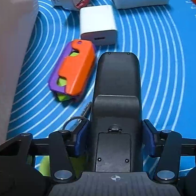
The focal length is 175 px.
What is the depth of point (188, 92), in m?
0.194
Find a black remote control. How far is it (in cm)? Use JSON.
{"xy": [116, 93], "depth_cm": 13.5}
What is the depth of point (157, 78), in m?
0.202
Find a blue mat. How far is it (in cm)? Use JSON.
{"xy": [175, 65], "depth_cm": 21.2}
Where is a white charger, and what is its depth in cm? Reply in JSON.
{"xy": [98, 25], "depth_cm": 20.3}
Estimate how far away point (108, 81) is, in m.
0.142
